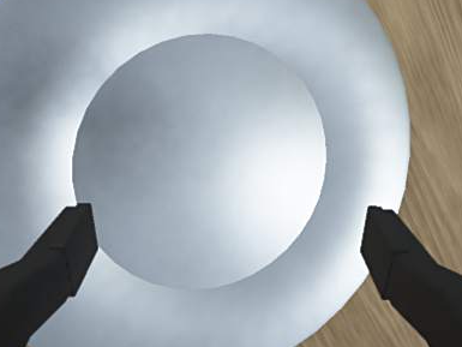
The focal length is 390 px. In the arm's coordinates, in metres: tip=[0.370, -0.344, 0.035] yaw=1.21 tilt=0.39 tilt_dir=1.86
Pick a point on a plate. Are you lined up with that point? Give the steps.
Plate: pixel (178, 136)
Going straight down, the gripper lands at: (179, 167)
Offset right in the picture ≈ 0.000 m
Offset up in the picture ≈ 0.017 m
Picture right, in the arm's axes = (cos(yaw), sin(yaw)) = (cos(1.21), sin(1.21)) = (0.353, 0.936)
Picture up, in the arm's axes = (-sin(yaw), cos(yaw)) = (-0.936, 0.353)
Move = offset right · picture right + offset up · picture up = 0.000 · (0.353, 0.936) + 0.017 · (-0.936, 0.353) = (-0.016, 0.006) m
Target = tip + move = (0.370, -0.344) + (-0.016, 0.006) = (0.354, -0.338) m
Distance to move = √((-0.016)² + 0.006²) = 0.017 m
Lined up (within 0.02 m)? 0.017 < 0.02, so yes
